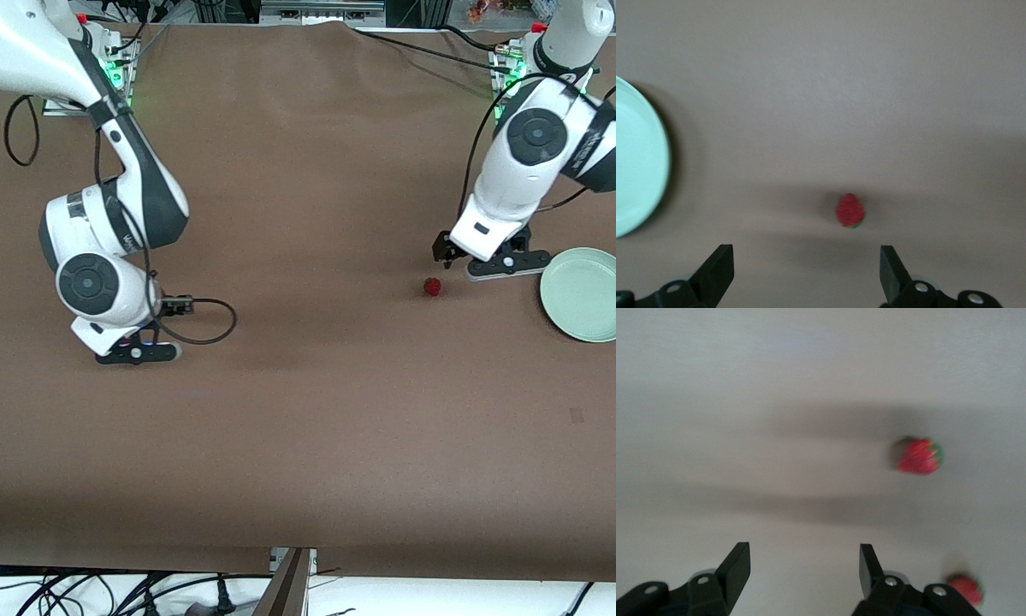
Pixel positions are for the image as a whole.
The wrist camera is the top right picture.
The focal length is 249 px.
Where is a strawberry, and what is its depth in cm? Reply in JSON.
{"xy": [851, 209], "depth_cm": 26.6}
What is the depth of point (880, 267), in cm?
14.8
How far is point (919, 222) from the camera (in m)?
0.289
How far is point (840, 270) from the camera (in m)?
0.298
